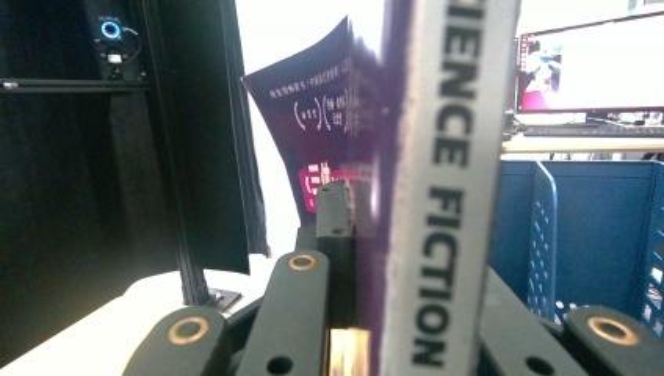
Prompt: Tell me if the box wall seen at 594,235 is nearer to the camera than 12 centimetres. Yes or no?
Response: no

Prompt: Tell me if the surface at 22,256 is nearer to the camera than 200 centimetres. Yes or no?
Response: yes

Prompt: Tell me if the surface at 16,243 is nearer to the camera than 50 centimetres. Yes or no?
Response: no

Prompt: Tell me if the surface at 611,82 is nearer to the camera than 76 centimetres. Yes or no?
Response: no

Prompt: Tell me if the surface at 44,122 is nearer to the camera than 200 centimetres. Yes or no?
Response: yes

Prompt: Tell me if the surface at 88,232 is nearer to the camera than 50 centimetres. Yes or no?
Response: no

